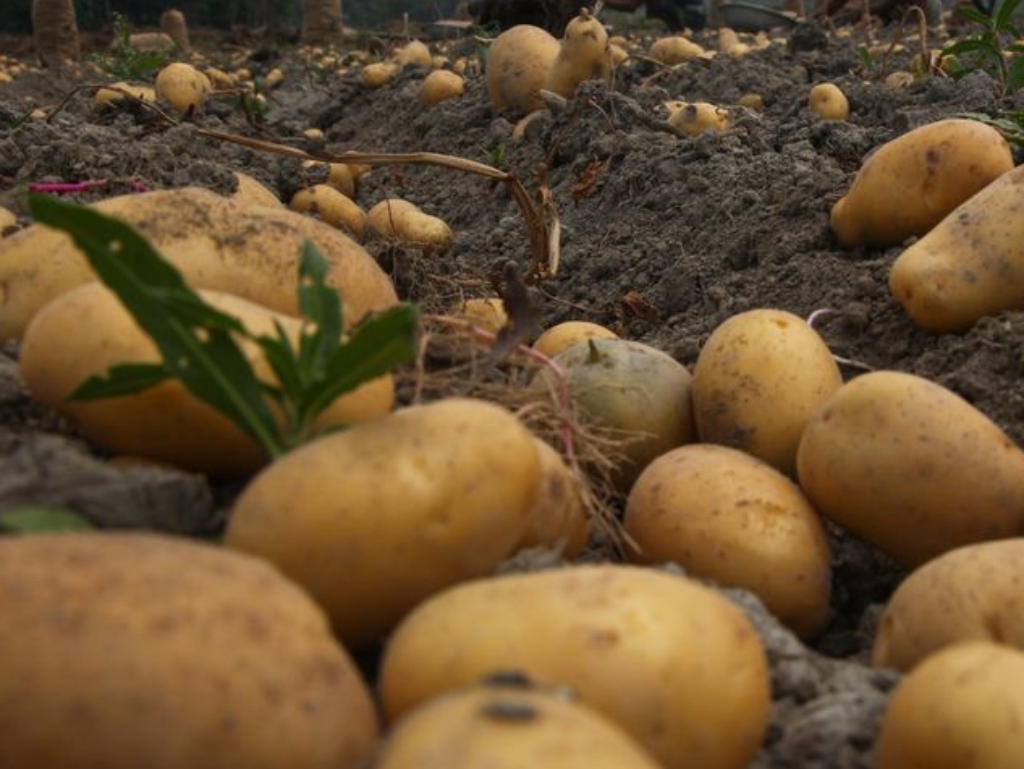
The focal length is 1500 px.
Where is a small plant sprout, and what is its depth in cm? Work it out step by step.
Location: (227, 339)
Edges: (34, 219), (382, 374)
Size in the image = sqrt((382 - 34)^2 + (374 - 219)^2) = 381 px
Real size ≈ 8.3 cm
Depth = focal length * real size / size in the image = 1500 * 8.3 / 381 = 32.7 cm
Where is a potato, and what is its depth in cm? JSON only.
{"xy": [193, 251], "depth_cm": 40.4}
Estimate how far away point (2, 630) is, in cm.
25.0
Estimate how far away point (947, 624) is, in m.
0.351
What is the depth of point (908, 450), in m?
0.412
